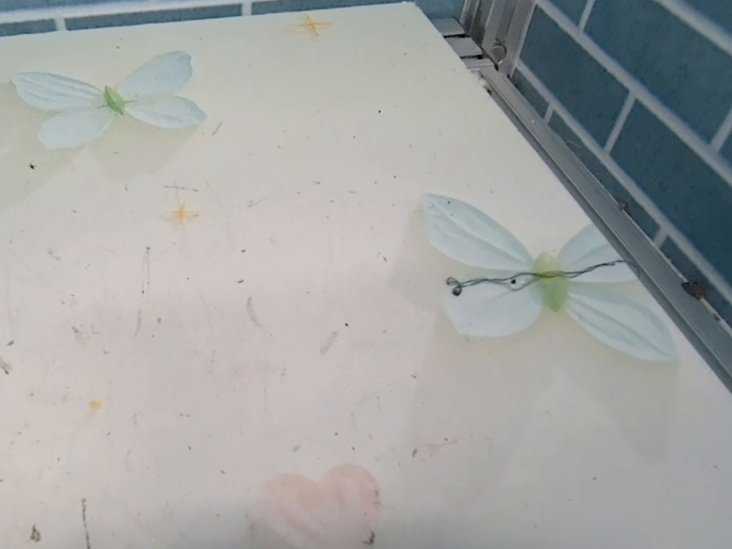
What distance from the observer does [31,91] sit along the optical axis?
324mm

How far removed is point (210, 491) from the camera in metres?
0.175

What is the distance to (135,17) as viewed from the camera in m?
0.399

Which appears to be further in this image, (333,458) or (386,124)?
(386,124)

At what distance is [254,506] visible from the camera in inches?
6.88

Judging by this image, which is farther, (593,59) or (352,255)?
(593,59)

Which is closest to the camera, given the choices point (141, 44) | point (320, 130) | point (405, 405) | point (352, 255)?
point (405, 405)

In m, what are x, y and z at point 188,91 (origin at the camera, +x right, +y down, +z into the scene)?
(-0.105, -0.098, 0.343)

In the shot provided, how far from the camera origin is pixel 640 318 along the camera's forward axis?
26.1 cm

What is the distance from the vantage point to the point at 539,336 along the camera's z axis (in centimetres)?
24.6

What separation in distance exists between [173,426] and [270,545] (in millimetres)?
52

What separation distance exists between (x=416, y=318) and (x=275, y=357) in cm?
6.0

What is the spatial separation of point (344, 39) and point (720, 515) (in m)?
0.319

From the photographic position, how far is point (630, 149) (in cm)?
39.1

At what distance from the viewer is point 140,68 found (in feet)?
1.167

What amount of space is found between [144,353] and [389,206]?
0.136 meters

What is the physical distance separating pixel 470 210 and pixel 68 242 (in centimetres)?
18.5

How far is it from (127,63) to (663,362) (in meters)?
0.317

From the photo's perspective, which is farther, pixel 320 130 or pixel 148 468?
pixel 320 130

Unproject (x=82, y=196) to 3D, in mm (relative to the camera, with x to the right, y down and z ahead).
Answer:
(-136, -35, 267)

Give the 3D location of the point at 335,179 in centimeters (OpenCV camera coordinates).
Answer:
(-1.8, -4.2, 30.1)

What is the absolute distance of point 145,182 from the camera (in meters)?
0.280

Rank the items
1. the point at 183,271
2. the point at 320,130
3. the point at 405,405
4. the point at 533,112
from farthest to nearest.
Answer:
the point at 533,112
the point at 320,130
the point at 183,271
the point at 405,405
